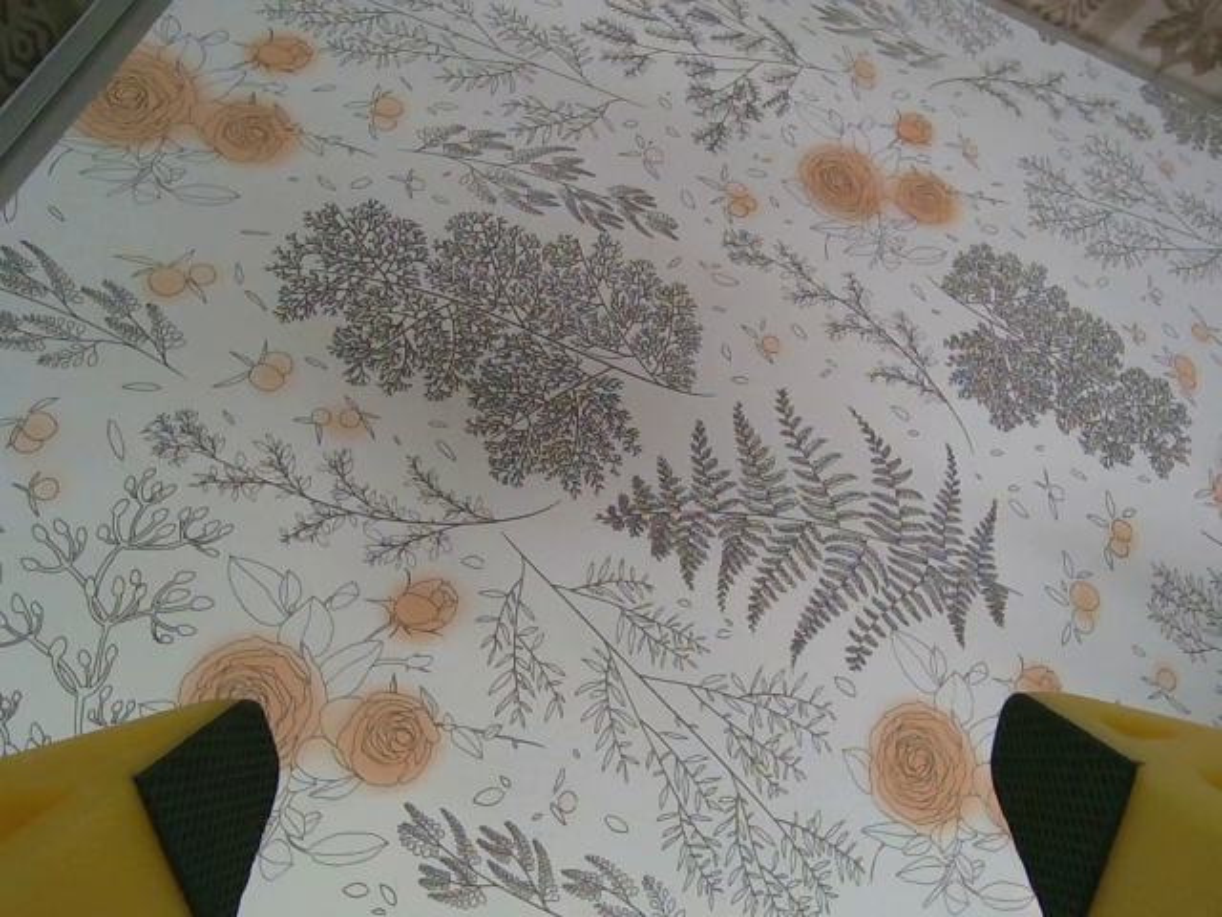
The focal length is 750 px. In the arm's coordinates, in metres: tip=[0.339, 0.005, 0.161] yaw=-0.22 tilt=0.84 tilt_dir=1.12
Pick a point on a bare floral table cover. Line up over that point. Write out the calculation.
Bare floral table cover: pixel (625, 409)
Where the gripper would land: (515, 739)
Offset right in the image ~ 0.035 m
Offset up in the image ~ 0.111 m
Image right, in the arm's axes = (cos(yaw), sin(yaw)) = (cos(-0.22), sin(-0.22)) = (0.976, -0.218)
Image up, in the arm's axes = (-sin(yaw), cos(yaw)) = (0.218, 0.976)
Move = offset right * image right + offset up * image up = 0.035 * (0.976, -0.218) + 0.111 * (0.218, 0.976) = (0.058, 0.101) m
New position = tip + move = (0.339, 0.005) + (0.058, 0.101) = (0.397, 0.106) m
Length of the move = sqrt(0.058**2 + 0.101**2) = 0.116 m
Lined up already (within 0.02 m)? 0.116 >= 0.02, so no
